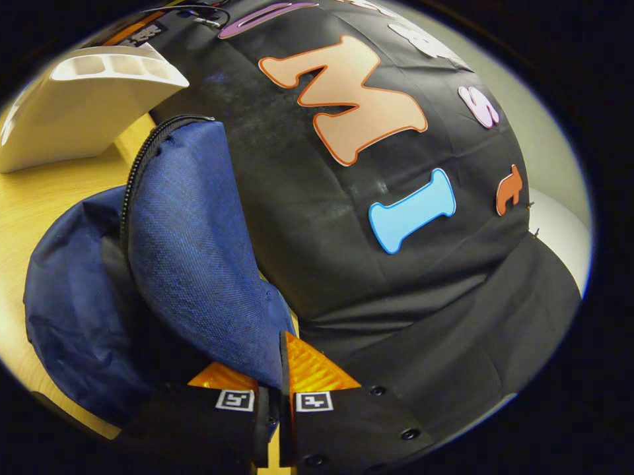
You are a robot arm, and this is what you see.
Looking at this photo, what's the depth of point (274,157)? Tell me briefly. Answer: I'd say 18.6 inches.
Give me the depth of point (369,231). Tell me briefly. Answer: Its depth is about 22.9 inches.
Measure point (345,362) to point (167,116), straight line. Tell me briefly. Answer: ~48.5 inches
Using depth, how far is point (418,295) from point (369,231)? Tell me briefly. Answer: That's roughly 15.8 inches.
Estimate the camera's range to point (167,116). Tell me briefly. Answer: Around 15.5 inches.
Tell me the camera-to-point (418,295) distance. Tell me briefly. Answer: Looks like 28.9 inches.
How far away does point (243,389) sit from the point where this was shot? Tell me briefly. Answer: 2.5 inches.
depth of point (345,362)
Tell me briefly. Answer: The depth is 31.1 inches.
